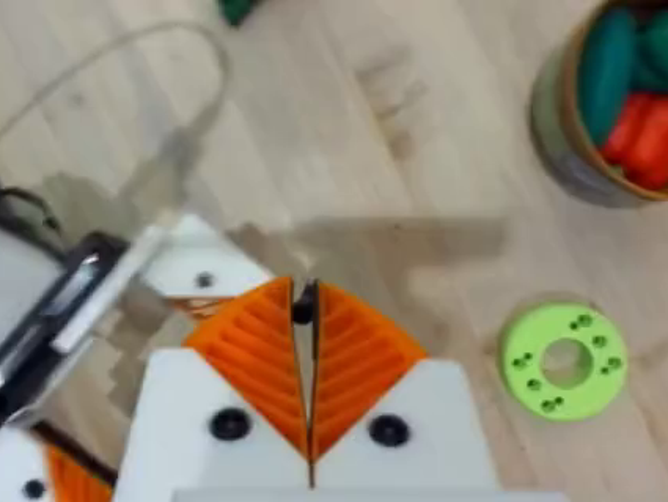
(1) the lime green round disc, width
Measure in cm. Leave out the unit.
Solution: 9.2
